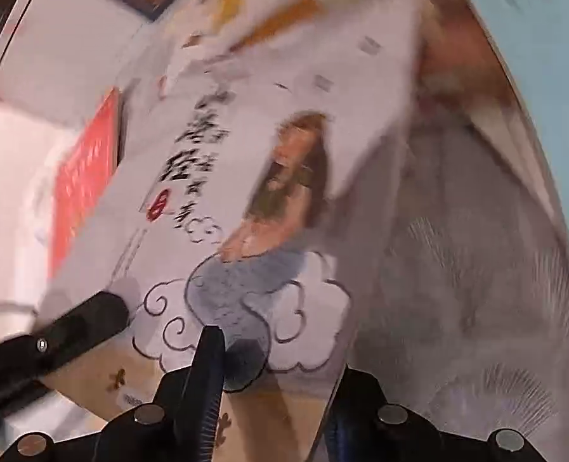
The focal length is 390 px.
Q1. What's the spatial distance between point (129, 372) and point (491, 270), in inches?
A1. 5.8in

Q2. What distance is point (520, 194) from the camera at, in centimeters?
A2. 13.0cm

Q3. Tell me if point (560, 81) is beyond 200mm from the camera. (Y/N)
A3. N

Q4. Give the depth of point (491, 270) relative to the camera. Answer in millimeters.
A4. 132mm

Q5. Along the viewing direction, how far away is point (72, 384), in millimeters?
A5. 149mm

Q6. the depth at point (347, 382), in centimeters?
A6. 8.7cm

